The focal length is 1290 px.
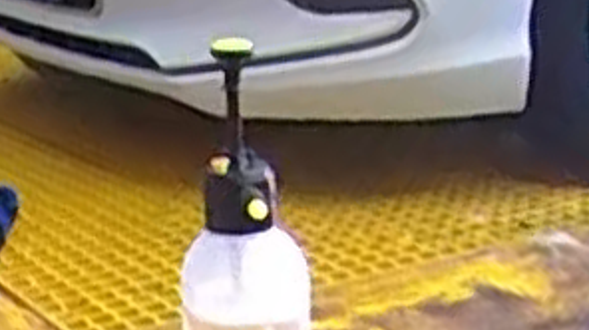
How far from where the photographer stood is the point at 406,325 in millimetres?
1597

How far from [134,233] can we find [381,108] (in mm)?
451

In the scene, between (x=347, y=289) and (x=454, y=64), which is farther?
(x=454, y=64)

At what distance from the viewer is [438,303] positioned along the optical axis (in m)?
1.640

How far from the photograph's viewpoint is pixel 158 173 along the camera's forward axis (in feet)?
7.802

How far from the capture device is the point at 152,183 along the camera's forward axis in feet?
7.683

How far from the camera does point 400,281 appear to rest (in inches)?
73.49

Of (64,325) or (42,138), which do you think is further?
(42,138)

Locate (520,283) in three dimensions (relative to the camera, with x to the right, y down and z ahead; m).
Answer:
(0.299, 0.158, 1.758)

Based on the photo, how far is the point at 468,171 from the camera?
2.114 m

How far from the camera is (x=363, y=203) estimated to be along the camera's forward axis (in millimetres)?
2147

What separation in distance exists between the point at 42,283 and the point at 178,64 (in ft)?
1.430

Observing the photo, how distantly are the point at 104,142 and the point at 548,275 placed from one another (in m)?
1.105

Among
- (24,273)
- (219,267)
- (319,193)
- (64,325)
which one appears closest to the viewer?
(219,267)

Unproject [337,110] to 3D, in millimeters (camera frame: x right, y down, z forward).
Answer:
(66, -85, 2040)

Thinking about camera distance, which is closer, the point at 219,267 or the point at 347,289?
the point at 219,267

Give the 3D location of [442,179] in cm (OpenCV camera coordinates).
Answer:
(23.8, 2.4, 212.0)

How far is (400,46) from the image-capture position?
1999 mm

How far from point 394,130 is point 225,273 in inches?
32.77

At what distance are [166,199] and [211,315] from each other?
95.3cm

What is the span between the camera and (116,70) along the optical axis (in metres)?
2.244

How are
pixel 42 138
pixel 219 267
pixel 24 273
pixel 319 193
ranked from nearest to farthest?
pixel 219 267
pixel 24 273
pixel 319 193
pixel 42 138

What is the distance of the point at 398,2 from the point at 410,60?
9.0cm
